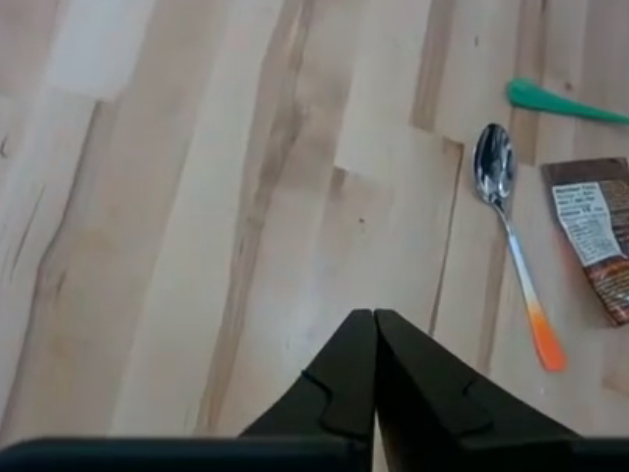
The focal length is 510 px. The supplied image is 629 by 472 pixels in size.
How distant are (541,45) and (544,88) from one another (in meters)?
0.04

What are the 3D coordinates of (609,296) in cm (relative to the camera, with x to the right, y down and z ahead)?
(19.9, 4.1, 33.2)

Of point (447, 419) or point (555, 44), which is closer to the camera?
point (447, 419)

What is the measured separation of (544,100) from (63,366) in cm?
36.2

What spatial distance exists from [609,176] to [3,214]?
401mm

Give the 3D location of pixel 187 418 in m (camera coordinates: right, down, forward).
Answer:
(-0.070, 0.100, 0.278)

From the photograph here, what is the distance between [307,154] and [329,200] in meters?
0.03

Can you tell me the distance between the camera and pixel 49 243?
0.28 m

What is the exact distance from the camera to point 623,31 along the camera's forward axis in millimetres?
402

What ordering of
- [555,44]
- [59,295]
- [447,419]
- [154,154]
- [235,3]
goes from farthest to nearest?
[555,44], [235,3], [154,154], [59,295], [447,419]

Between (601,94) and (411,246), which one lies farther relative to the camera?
(601,94)

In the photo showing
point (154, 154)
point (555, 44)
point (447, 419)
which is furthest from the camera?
point (555, 44)

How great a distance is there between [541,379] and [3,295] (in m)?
0.33

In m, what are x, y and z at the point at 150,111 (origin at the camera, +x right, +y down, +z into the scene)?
(-0.097, -0.074, 0.302)

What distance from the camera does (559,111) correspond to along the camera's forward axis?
371 mm

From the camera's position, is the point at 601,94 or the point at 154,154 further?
the point at 601,94

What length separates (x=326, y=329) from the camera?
304mm

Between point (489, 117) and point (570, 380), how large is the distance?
0.19m

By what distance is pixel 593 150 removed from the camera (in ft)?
1.23

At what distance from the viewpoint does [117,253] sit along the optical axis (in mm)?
284

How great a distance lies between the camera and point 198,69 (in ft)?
1.03

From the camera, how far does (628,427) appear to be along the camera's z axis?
34.1cm

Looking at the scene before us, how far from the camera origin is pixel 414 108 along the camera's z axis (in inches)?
13.55
